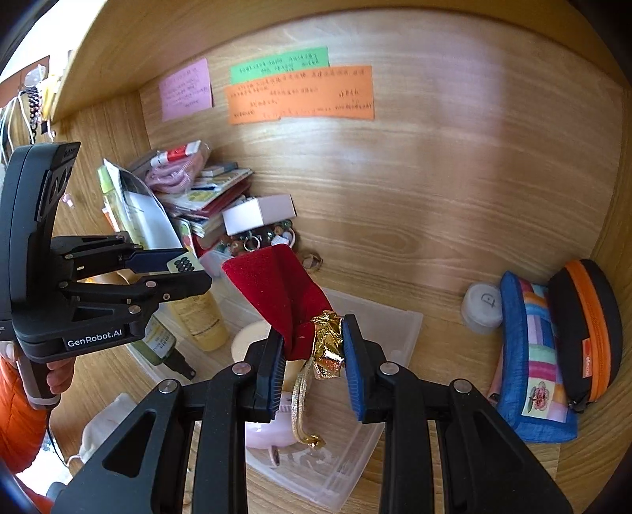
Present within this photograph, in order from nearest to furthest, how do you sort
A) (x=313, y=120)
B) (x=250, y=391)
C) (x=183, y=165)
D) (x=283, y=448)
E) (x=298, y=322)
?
1. (x=250, y=391)
2. (x=298, y=322)
3. (x=283, y=448)
4. (x=313, y=120)
5. (x=183, y=165)

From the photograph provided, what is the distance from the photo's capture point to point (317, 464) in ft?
0.517

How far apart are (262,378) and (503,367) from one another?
0.232 meters

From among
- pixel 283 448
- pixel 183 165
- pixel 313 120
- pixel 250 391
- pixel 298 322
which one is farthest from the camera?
pixel 183 165

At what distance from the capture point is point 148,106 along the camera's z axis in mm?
339

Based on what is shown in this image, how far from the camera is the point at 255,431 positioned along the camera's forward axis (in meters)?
0.138

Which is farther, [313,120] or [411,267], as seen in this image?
[411,267]

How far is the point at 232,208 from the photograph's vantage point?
326 millimetres

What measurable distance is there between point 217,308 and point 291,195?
18.4 cm

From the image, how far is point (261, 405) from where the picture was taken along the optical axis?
0.210 ft

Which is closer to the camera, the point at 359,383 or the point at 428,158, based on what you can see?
the point at 359,383

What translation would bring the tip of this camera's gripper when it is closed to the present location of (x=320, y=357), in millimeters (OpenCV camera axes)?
(3, 5, -26)

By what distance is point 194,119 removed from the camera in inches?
12.65

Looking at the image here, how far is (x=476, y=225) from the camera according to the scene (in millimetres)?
234

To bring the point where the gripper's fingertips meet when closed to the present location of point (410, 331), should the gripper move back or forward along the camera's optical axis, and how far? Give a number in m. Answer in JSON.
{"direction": "forward", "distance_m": 0.049}

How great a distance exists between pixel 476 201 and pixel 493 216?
28 mm

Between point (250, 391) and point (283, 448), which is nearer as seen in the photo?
point (250, 391)

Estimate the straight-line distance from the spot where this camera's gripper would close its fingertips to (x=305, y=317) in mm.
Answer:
15

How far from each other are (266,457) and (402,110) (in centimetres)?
35.9

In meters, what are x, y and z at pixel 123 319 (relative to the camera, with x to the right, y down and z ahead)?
(-0.094, 0.028, 0.093)

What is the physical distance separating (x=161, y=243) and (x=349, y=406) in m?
0.358

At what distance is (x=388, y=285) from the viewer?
32.6 centimetres

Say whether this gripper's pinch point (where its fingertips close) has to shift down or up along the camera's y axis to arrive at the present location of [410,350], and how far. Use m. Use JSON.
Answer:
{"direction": "down", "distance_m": 0.028}

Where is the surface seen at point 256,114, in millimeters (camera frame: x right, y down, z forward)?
(-75, -200, 278)

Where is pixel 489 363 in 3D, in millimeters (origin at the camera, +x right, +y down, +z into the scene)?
(203, 114, 207)

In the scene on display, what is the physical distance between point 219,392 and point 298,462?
0.165m

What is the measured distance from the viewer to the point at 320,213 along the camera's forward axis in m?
0.330
